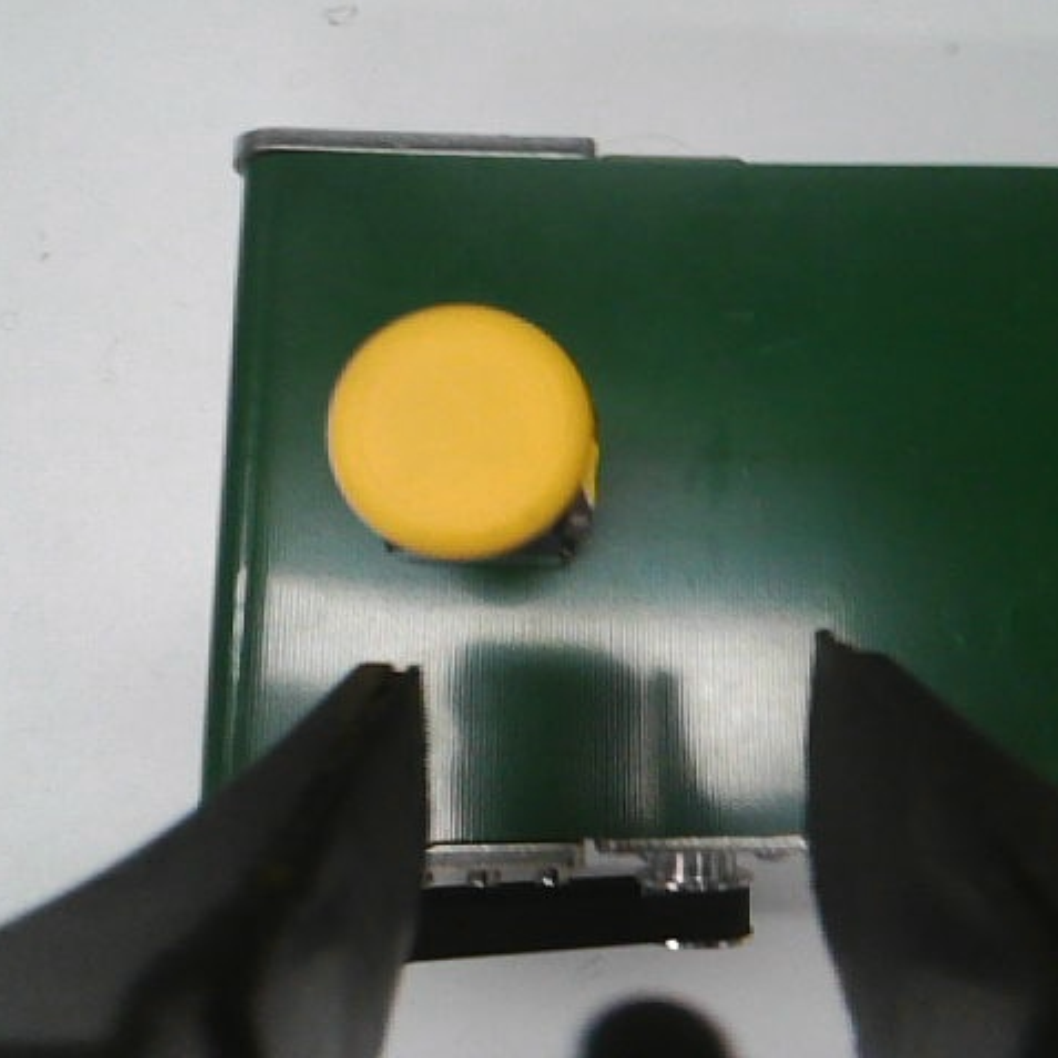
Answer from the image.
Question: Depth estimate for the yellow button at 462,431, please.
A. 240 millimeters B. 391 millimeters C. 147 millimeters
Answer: C

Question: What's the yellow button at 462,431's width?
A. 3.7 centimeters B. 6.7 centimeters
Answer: A

